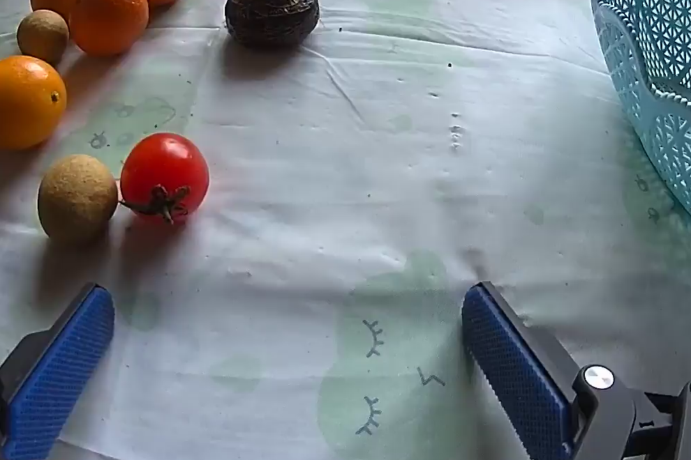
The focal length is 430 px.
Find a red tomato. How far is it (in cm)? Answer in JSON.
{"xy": [166, 178], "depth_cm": 11.6}
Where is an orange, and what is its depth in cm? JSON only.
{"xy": [15, 100], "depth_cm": 12.9}
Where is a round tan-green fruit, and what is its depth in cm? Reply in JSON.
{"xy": [77, 200], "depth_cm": 11.4}
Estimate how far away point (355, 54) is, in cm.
17.5
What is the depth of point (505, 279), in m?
0.115
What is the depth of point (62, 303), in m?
0.114
